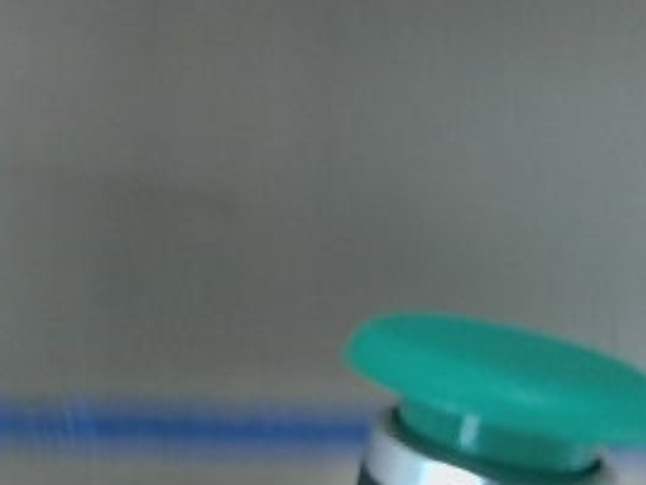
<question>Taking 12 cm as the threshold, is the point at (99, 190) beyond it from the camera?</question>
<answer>Yep.</answer>
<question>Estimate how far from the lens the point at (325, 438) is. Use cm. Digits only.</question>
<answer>26.0</answer>
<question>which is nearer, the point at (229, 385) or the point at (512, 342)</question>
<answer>point at (512, 342)</answer>
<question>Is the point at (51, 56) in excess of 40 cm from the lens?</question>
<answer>Nope.</answer>
